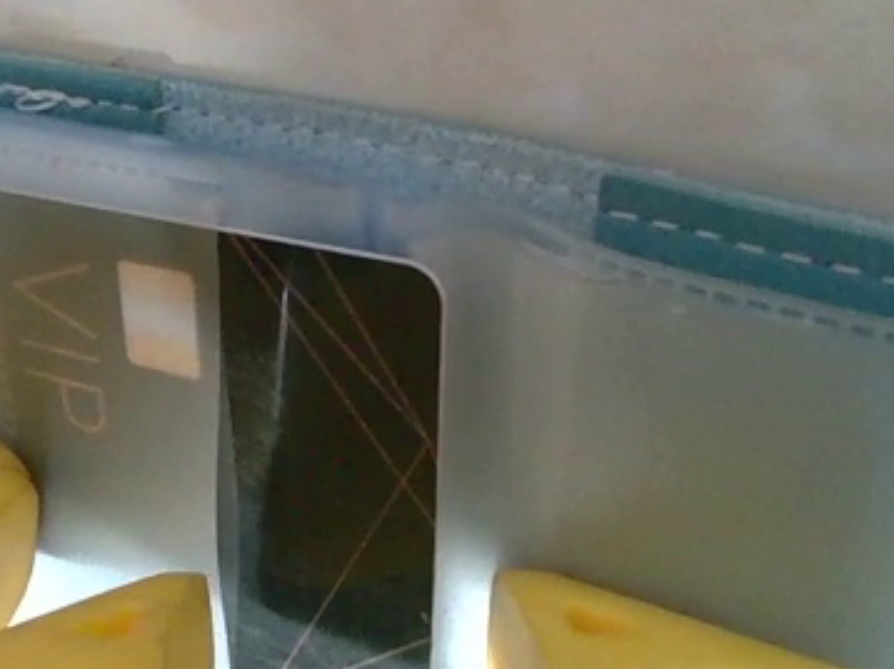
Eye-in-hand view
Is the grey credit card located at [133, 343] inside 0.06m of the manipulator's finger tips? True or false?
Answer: true
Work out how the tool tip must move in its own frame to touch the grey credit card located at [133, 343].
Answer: left 0.021m, then up 0.023m, then forward 0.013m
